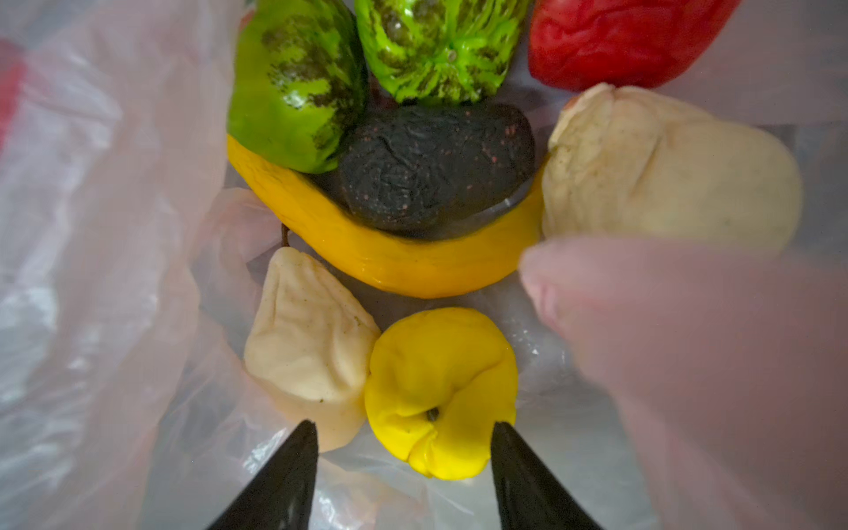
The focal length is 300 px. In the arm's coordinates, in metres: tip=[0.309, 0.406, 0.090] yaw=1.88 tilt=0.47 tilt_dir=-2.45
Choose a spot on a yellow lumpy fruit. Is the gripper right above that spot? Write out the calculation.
Yellow lumpy fruit: pixel (440, 390)
Going straight down, the gripper lands at: (422, 401)
Offset right in the image ≈ 0.006 m
Offset up in the image ≈ 0.003 m
Image right, in the arm's axes = (cos(yaw), sin(yaw)) = (cos(1.88), sin(1.88)) = (-0.304, 0.953)
Image up, in the arm's axes = (-sin(yaw), cos(yaw)) = (-0.953, -0.304)
Move = offset right × image right + offset up × image up = 0.006 × (-0.304, 0.953) + 0.003 × (-0.953, -0.304) = (-0.005, 0.005) m
Target = tip + move = (0.309, 0.406) + (-0.005, 0.005) = (0.304, 0.411) m
Length of the move = √((-0.005)² + 0.005²) = 0.007 m
Lined up (within 0.02 m)? 0.007 < 0.02, so yes
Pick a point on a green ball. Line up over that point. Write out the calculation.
Green ball: pixel (440, 46)
Going straight down, the gripper lands at: (422, 401)
Offset right in the image ≈ 0.006 m
Offset up in the image ≈ 0.127 m
Image right, in the arm's axes = (cos(yaw), sin(yaw)) = (cos(1.88), sin(1.88)) = (-0.304, 0.953)
Image up, in the arm's axes = (-sin(yaw), cos(yaw)) = (-0.953, -0.304)
Move = offset right × image right + offset up × image up = 0.006 × (-0.304, 0.953) + 0.127 × (-0.953, -0.304) = (-0.123, -0.033) m
Target = tip + move = (0.309, 0.406) + (-0.123, -0.033) = (0.186, 0.373) m
Length of the move = √((-0.123)² + (-0.033)²) = 0.127 m
Lined up before the move (within 0.02 m)? 0.127 ≥ 0.02, so no
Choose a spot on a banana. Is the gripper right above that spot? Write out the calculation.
Banana: pixel (391, 257)
Going straight down, the gripper lands at: (422, 401)
Offset right in the image ≈ -0.019 m
Offset up in the image ≈ 0.052 m
Image right, in the arm's axes = (cos(yaw), sin(yaw)) = (cos(1.88), sin(1.88)) = (-0.304, 0.953)
Image up, in the arm's axes = (-sin(yaw), cos(yaw)) = (-0.953, -0.304)
Move = offset right × image right + offset up × image up = -0.019 × (-0.304, 0.953) + 0.052 × (-0.953, -0.304) = (-0.044, -0.034) m
Target = tip + move = (0.309, 0.406) + (-0.044, -0.034) = (0.265, 0.372) m
Length of the move = √((-0.044)² + (-0.034)²) = 0.056 m
Lined up (within 0.02 m)? 0.056 ≥ 0.02, so no
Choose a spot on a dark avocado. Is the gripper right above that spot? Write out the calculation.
Dark avocado: pixel (436, 166)
Going straight down, the gripper lands at: (422, 401)
Offset right in the image ≈ 0.005 m
Offset up in the image ≈ 0.087 m
Image right, in the arm's axes = (cos(yaw), sin(yaw)) = (cos(1.88), sin(1.88)) = (-0.304, 0.953)
Image up, in the arm's axes = (-sin(yaw), cos(yaw)) = (-0.953, -0.304)
Move = offset right × image right + offset up × image up = 0.005 × (-0.304, 0.953) + 0.087 × (-0.953, -0.304) = (-0.084, -0.022) m
Target = tip + move = (0.309, 0.406) + (-0.084, -0.022) = (0.225, 0.384) m
Length of the move = √((-0.084)² + (-0.022)²) = 0.087 m
Lined up (within 0.02 m)? 0.087 ≥ 0.02, so no
